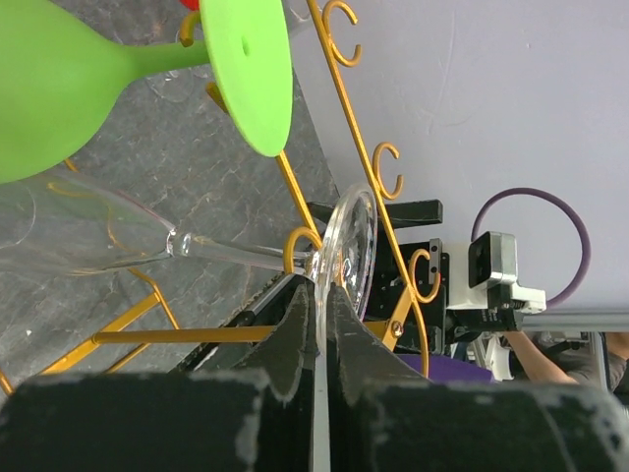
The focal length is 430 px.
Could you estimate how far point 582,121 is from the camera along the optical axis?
63.9 cm

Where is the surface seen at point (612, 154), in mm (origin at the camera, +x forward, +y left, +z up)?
(641, -463, 126)

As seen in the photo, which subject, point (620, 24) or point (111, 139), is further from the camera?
point (620, 24)

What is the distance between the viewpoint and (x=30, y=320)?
387mm

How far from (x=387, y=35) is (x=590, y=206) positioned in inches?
17.44

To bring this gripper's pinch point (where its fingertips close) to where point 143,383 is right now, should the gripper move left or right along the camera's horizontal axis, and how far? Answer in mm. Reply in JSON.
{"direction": "left", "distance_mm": 16}

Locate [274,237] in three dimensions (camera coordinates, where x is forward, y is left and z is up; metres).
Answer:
(0.668, 0.062, -0.002)

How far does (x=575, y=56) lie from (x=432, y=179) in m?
0.291

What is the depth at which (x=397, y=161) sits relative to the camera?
805 millimetres

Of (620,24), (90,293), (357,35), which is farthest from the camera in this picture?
(357,35)

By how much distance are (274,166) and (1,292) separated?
1.343 feet

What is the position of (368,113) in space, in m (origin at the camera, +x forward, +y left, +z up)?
(0.788, -0.100, 0.227)

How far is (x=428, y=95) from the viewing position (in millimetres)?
725

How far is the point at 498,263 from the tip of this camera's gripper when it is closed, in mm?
230

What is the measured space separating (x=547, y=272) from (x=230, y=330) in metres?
0.684

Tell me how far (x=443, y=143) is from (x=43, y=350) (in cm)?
65.5

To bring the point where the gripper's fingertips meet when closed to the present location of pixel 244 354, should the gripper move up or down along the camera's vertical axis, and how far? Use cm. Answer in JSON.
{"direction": "down", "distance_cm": 14.4}

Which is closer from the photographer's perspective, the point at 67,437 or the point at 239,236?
the point at 67,437

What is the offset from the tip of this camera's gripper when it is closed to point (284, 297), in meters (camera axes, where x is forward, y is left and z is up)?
(0.508, 0.048, -0.075)

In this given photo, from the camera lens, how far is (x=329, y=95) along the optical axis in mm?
795

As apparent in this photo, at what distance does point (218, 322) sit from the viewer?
1.835ft

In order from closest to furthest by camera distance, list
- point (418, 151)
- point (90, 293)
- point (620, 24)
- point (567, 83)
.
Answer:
point (90, 293)
point (620, 24)
point (567, 83)
point (418, 151)

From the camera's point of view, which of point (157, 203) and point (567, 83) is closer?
point (157, 203)

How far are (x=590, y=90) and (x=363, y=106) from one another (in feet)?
1.191

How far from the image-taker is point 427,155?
30.54 inches

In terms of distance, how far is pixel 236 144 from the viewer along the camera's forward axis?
624 millimetres

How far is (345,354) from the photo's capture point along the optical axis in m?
0.084
